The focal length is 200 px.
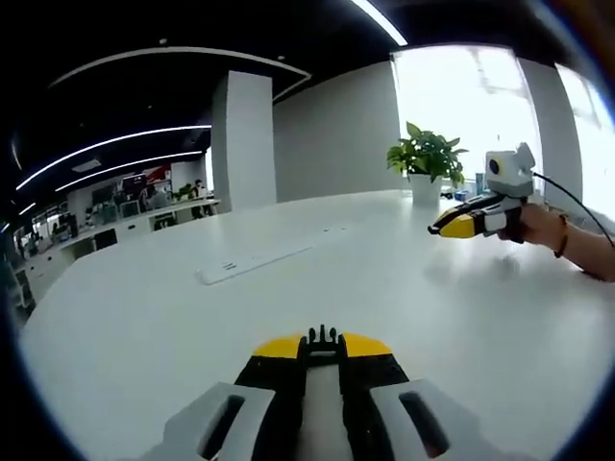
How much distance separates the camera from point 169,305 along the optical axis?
0.536 ft

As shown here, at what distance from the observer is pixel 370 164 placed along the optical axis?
7.769 feet

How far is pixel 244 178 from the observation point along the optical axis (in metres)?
2.475

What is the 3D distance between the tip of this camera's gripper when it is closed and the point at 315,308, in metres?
0.042

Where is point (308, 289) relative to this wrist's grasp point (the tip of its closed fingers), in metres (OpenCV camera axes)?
(-0.005, -0.002, 0.072)

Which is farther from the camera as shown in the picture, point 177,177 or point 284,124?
point 177,177

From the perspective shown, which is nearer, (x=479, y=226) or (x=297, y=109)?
(x=479, y=226)

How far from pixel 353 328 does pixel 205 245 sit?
1.083ft

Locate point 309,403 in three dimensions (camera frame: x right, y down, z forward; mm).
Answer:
(-3, 85, 81)

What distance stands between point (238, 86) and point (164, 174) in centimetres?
356.5

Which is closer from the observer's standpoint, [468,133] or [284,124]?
[468,133]

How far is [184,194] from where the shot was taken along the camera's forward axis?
360.0cm

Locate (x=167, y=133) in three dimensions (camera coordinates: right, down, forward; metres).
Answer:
(-3.667, -2.653, 3.476)

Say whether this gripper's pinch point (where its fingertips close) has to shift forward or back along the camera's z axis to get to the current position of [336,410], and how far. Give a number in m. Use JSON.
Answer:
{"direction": "back", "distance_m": 0.048}

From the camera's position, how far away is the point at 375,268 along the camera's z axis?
0.752 feet

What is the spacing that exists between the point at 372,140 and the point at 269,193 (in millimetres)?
1562

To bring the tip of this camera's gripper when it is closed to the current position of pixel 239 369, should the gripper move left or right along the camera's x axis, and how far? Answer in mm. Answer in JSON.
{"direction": "left", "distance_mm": 46}

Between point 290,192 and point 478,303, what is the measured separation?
3.563m

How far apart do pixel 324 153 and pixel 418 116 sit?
1468mm

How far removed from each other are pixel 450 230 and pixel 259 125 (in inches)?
114.98

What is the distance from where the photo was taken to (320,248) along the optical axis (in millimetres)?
306

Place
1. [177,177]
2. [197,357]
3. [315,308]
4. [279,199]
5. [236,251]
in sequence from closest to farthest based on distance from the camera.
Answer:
[197,357] → [315,308] → [236,251] → [279,199] → [177,177]

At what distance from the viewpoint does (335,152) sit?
105.39 inches

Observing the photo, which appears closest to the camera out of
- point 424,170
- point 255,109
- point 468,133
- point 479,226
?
point 479,226

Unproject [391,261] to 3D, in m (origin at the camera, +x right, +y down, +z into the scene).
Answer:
(0.095, 0.027, 0.244)

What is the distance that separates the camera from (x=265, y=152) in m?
2.604

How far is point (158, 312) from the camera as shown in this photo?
5.88 inches
